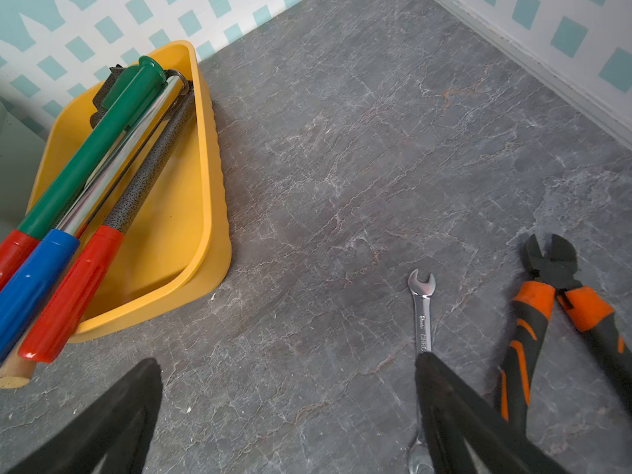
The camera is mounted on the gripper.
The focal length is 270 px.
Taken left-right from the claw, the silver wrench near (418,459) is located 8.9 centimetres right.
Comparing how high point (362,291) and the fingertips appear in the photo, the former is higher.
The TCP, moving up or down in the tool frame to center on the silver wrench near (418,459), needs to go 12.3 centimetres down.
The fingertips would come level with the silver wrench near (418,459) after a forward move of 3.4 centimetres.
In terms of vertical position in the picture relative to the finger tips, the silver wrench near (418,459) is further down.
